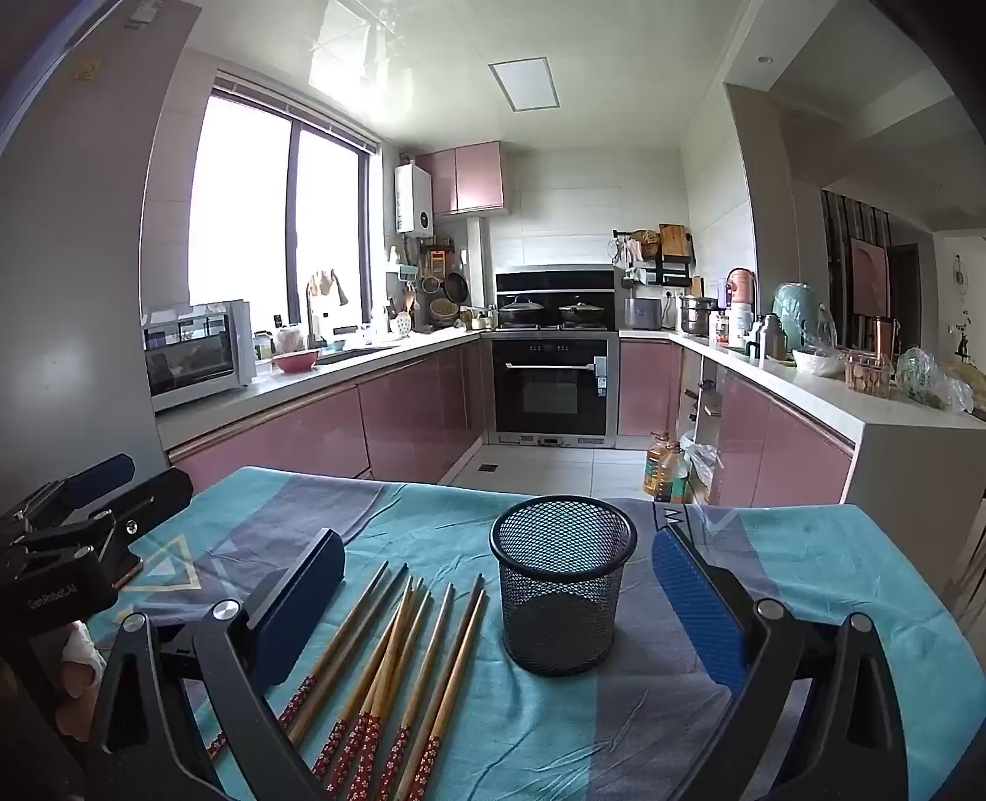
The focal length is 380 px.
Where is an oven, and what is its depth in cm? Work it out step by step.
Location: (552, 386)
Edges: (494, 389), (614, 390)
Apparent size = √((614 − 494)² + (390 − 389)²) = 120 px
Physical size ≈ 79.1 cm
Depth = focal length × physical size / apparent size = 380 × 79.1 / 120 = 250.5 cm
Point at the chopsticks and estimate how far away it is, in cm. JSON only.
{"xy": [391, 663], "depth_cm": 21.7}
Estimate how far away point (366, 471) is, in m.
1.27
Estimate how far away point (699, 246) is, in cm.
216.4
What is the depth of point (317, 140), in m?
1.56
